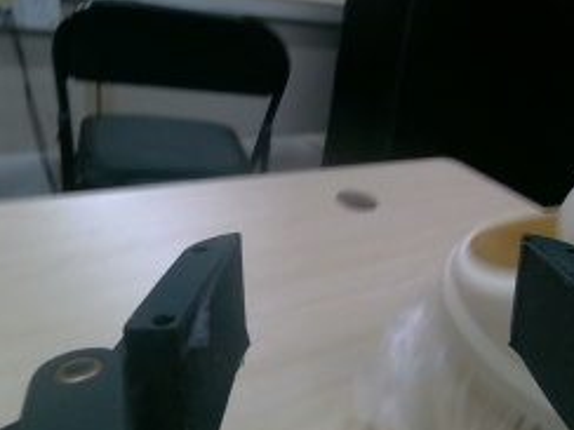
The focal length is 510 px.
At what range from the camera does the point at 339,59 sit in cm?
159.6

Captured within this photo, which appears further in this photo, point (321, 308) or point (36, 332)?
point (321, 308)

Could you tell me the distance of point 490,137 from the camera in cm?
154.0

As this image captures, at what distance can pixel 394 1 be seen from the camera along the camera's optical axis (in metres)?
1.572

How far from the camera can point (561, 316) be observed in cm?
8.1

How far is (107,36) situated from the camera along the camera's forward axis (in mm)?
935

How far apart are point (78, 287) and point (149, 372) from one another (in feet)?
1.159

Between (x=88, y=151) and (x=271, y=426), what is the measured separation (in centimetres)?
99.3

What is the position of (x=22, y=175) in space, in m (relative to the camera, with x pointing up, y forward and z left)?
(0.108, 1.470, 0.723)

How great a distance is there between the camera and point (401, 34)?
64.36 inches

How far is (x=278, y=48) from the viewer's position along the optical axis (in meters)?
1.032

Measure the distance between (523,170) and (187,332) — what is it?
156.0 centimetres

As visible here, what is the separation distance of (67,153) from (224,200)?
695 mm

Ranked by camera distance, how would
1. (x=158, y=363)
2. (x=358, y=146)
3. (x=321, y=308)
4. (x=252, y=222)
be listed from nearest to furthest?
(x=158, y=363)
(x=321, y=308)
(x=252, y=222)
(x=358, y=146)

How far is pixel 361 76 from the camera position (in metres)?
1.651

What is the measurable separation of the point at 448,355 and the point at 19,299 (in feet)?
1.003

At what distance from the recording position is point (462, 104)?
1.604 meters

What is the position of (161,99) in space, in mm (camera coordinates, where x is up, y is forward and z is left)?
(352, 1622, 382)

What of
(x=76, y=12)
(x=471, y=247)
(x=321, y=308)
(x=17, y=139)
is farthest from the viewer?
(x=17, y=139)

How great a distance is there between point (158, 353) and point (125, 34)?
971mm

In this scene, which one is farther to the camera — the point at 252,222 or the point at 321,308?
the point at 252,222

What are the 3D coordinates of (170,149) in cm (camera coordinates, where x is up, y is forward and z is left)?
(15.3, 123.3, 27.0)

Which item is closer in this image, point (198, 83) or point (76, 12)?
point (76, 12)
